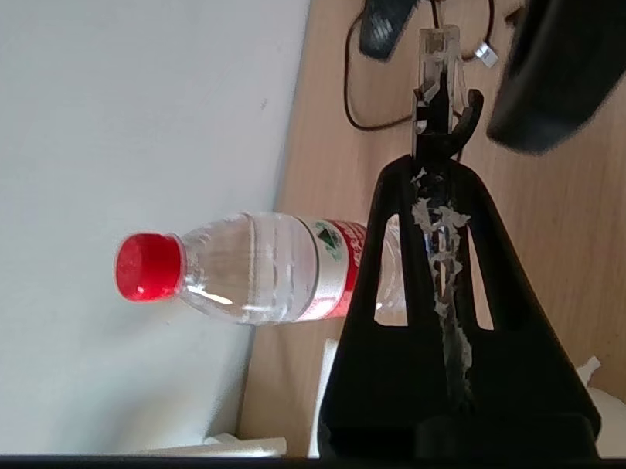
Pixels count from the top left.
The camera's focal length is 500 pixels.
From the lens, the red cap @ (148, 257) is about 23.4 cm away.
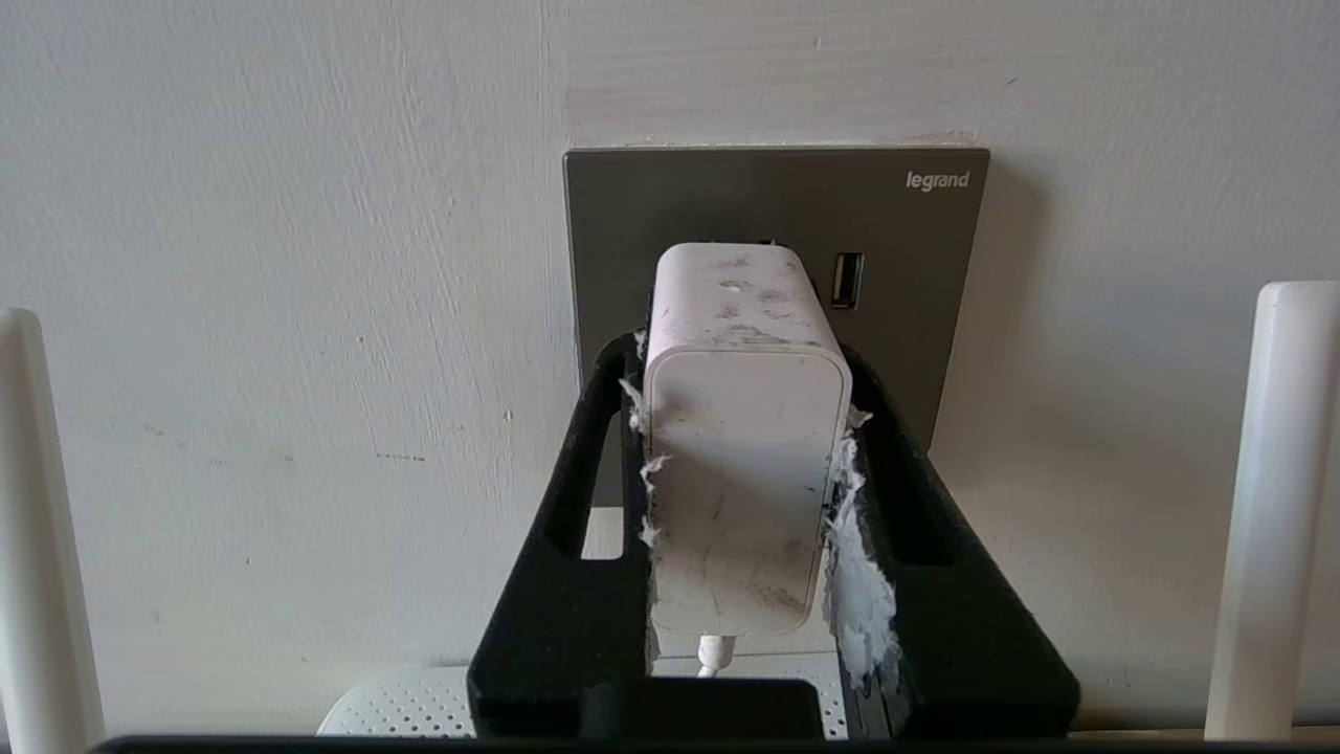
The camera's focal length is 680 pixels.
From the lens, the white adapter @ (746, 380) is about 9.5 cm away.
